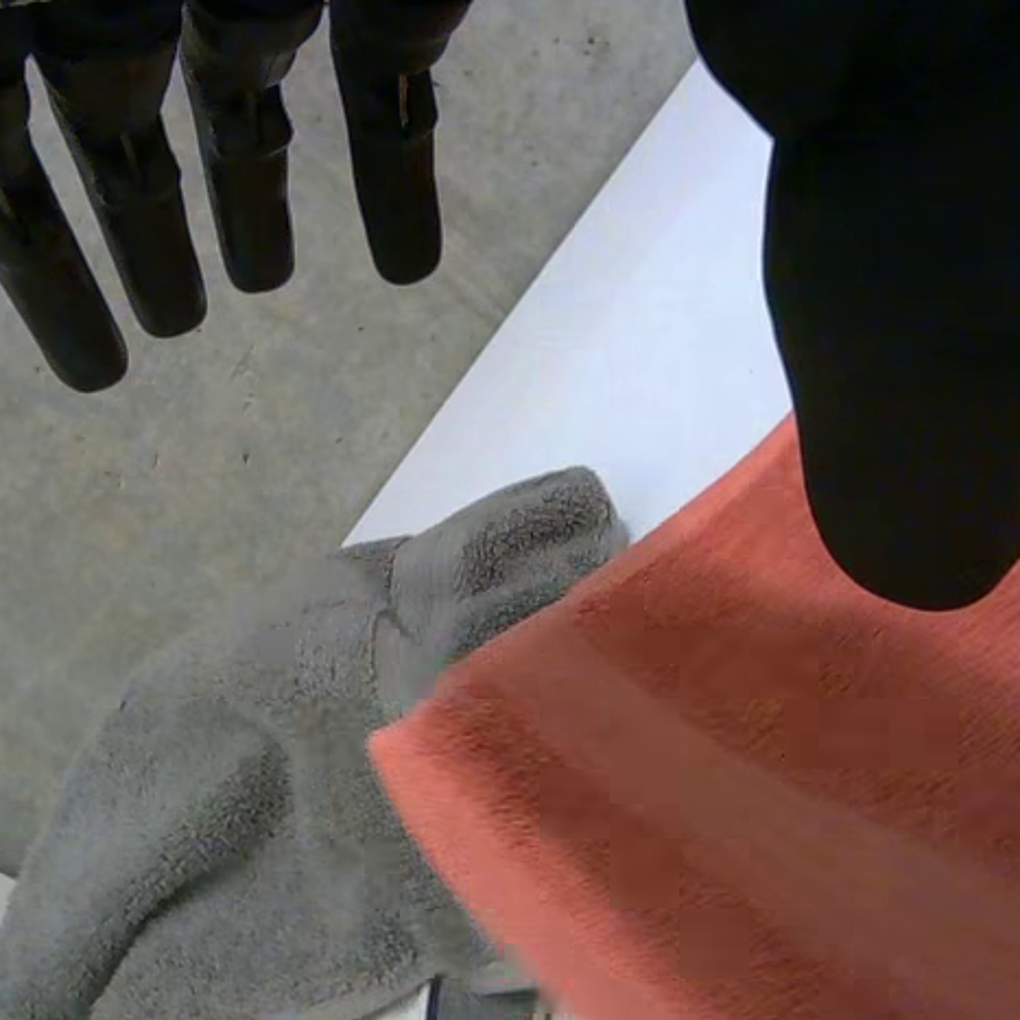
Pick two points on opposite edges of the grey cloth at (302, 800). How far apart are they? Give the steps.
True span ≈ 14.3 cm
Opposite edges: (214, 623), (401, 997)
Span in the image = sqrt((401 - 214)^2 + (997 - 623)^2) = 418 px
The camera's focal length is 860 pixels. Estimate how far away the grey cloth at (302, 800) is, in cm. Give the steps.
Distance from the camera = focal length * true span / span in the image = 860 * 14.3 / 418 = 29.4 cm
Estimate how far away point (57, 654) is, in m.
0.63
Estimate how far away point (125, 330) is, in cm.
60.6
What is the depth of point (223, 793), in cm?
30.3
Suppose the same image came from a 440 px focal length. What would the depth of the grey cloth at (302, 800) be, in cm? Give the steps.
Distance from the camera = focal length * true span / span in the image = 440 * 14.3 / 418 = 15.1 cm
